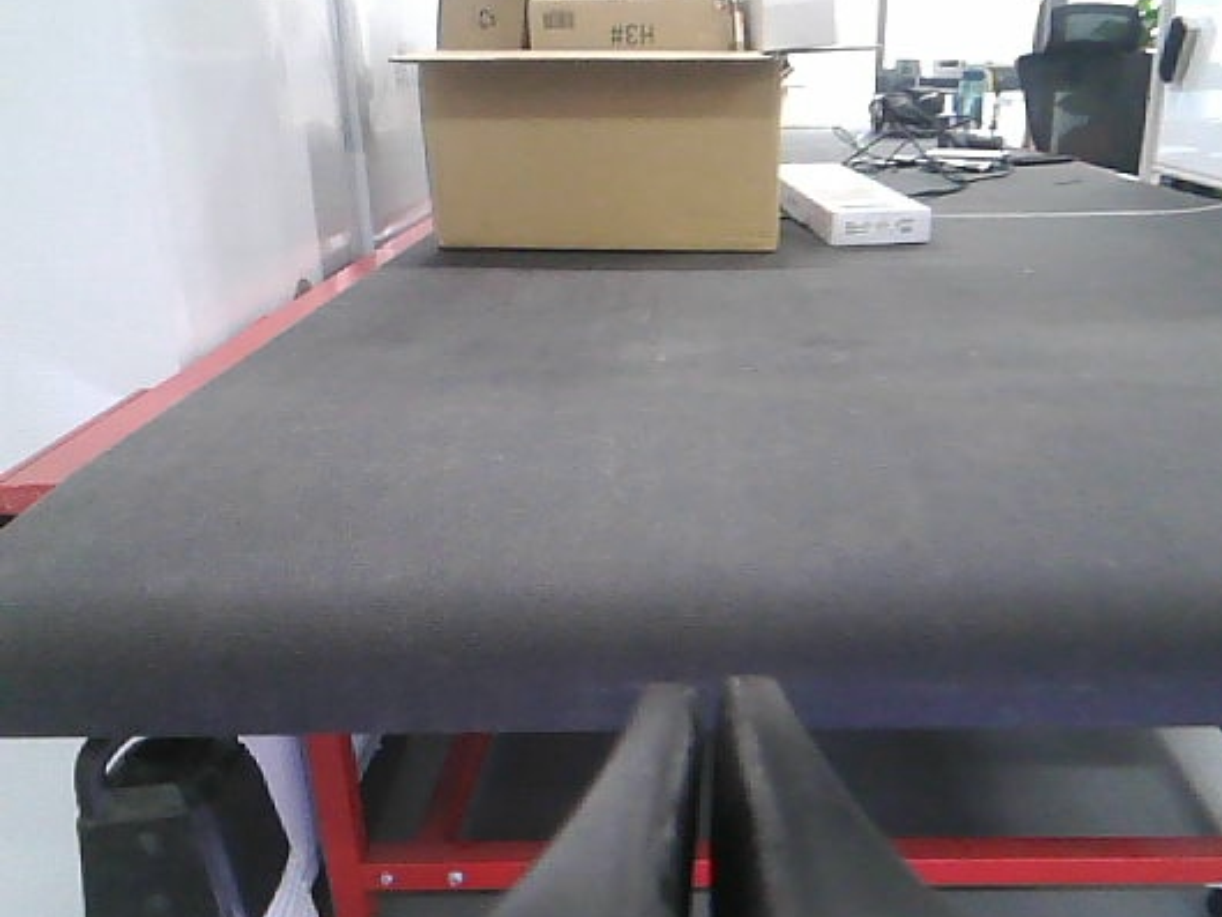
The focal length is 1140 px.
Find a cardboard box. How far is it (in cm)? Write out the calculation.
Position in the image: (557, 151)
Opposite edges: (425, 148), (776, 152)
Size in pixels = sqrt((776 - 425)**2 + (152 - 148)**2) = 351 px
Physical size ~ 44.2 cm
Depth = focal length * physical size / size in pixels = 1140 * 44.2 / 351 = 143.6 cm
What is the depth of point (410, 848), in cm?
138.7
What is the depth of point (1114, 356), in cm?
99.7
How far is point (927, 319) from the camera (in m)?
1.124
